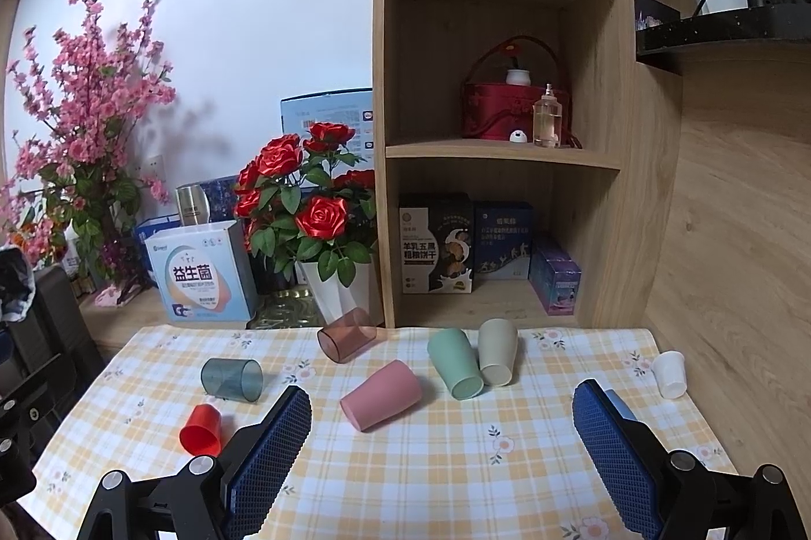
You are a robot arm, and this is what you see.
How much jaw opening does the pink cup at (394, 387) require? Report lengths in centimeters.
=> Approx. 6.5 cm
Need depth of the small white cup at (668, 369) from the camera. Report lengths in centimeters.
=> Approx. 51.5 cm
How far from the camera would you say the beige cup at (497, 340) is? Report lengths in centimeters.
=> Approx. 58.3 cm
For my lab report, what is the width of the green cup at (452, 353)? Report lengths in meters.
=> Approx. 0.063 m
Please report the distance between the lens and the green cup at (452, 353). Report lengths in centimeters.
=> Approx. 55.4 cm
